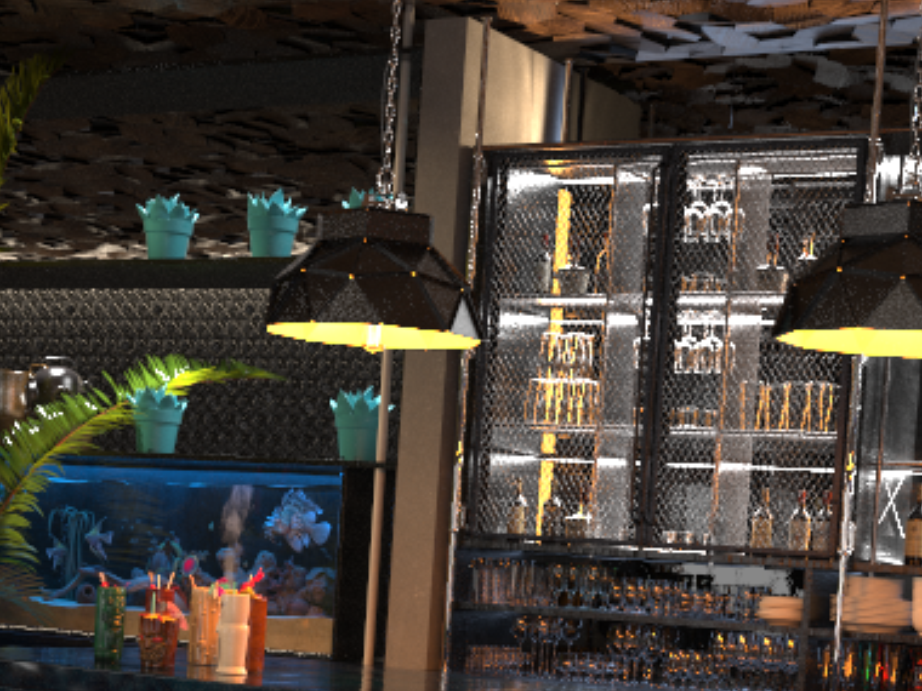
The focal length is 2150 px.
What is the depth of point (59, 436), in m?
9.582
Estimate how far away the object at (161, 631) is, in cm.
562.7
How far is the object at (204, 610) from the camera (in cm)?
584.3
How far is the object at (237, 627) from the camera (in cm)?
552.6
